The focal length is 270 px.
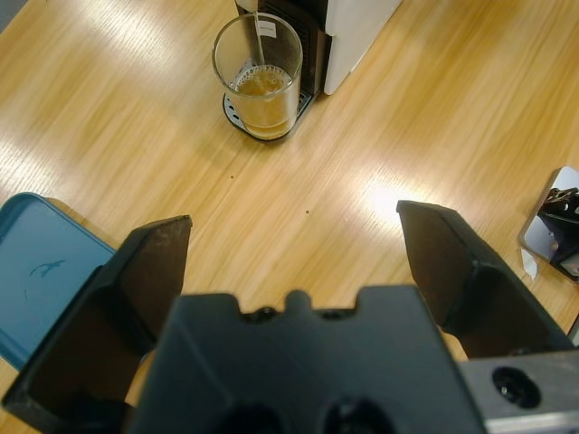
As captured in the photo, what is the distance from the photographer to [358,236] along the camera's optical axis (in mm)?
311

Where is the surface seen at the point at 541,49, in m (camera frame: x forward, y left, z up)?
(0.328, -0.314, 0.237)

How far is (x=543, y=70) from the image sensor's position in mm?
326

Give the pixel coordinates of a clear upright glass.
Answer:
[258,63]

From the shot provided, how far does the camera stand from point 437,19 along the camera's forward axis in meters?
0.330

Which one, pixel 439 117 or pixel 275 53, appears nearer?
pixel 275 53

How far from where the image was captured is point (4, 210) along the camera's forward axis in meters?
0.300

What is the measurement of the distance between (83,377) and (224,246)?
0.817 feet

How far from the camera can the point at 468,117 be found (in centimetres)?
32.1

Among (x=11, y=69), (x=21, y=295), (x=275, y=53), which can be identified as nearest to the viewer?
(x=275, y=53)

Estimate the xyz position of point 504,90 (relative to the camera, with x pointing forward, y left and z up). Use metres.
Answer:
(0.324, -0.256, 0.176)

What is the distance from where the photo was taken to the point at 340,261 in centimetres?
30.9

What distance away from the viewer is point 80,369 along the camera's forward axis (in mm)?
63

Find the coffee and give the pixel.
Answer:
[261,90]

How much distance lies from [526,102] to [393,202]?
0.210m

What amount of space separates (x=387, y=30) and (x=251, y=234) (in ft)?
0.992

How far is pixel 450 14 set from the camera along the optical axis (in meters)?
0.331

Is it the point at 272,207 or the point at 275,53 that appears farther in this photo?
the point at 272,207

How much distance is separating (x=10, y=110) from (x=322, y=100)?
39.0cm
